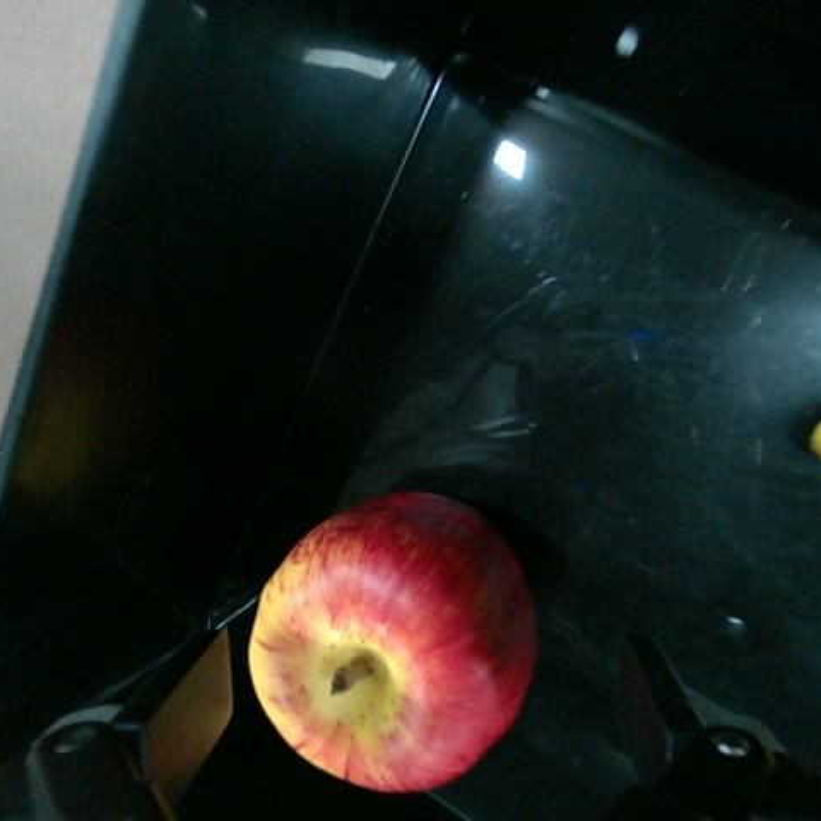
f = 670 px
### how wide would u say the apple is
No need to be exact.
7 cm

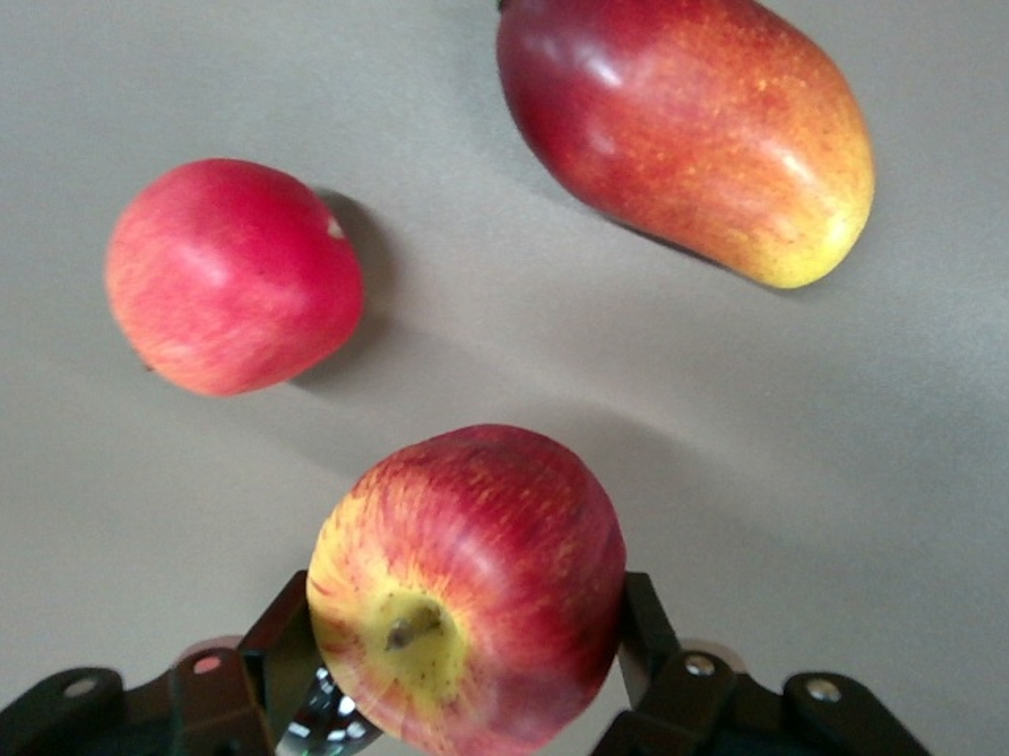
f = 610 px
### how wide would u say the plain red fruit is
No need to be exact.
7 cm

